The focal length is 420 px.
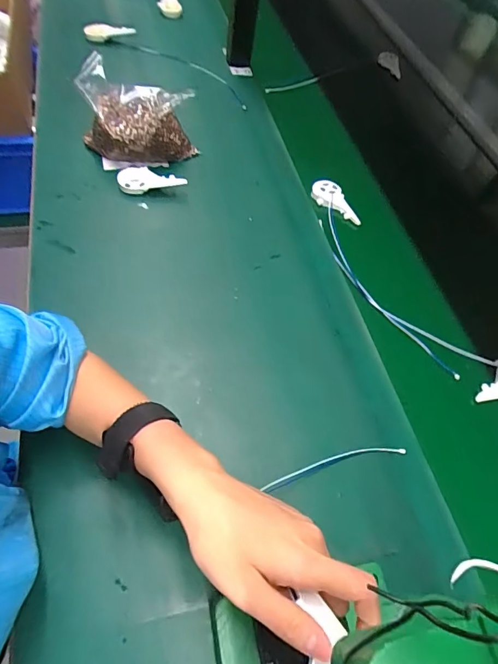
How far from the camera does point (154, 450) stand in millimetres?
290

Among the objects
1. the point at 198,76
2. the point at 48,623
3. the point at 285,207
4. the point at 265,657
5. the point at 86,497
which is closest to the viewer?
the point at 265,657

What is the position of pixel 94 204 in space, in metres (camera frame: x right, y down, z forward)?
(-0.217, -0.179, 0.595)

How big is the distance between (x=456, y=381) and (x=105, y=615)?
430 millimetres

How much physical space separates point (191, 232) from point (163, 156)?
0.491 ft

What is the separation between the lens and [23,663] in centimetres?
30.9

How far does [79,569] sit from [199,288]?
317 mm

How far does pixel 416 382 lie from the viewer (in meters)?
0.521

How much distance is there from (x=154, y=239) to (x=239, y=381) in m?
0.243

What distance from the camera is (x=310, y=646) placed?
22.5 cm

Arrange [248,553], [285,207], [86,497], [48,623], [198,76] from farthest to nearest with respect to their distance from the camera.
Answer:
[198,76]
[285,207]
[86,497]
[48,623]
[248,553]

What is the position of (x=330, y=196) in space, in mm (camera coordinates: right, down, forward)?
(124, -207, 651)

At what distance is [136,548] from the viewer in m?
0.363

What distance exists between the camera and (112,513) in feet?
1.232

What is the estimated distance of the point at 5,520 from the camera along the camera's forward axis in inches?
12.07

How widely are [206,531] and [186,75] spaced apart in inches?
35.98

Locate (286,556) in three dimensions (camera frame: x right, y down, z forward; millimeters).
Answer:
(21, 126, 238)

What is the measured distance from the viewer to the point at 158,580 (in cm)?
35.2

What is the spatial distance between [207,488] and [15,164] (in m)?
0.848

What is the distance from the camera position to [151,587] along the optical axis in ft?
1.142

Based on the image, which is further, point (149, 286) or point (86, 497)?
point (149, 286)

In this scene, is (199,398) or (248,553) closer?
(248,553)
